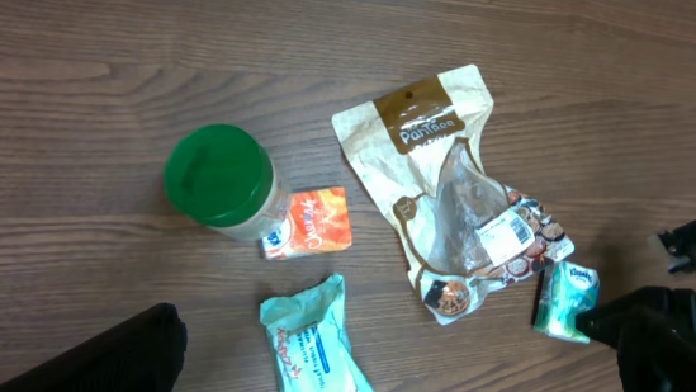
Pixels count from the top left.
**Question:** If a robot correctly reported which side of the teal wrapper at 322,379 the grain pouch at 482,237 is on, what did it report, left or right?
A) right B) left
**Answer:** A

**Question:** Suppose the green-lidded jar is pushed on its left side, camera view. Does it slide toward the grain pouch?
A) yes B) no
**Answer:** A

**Question:** Sideways bump of the teal wrapper with the gripper: leading edge is left or right, camera view?
A) right B) left
**Answer:** B

**Question:** To close up the packing gap between the gripper and the orange packet at 313,232, which direction should the orange packet at 313,232 be pushed, as seen from the camera, left or right?
A) left B) right
**Answer:** B

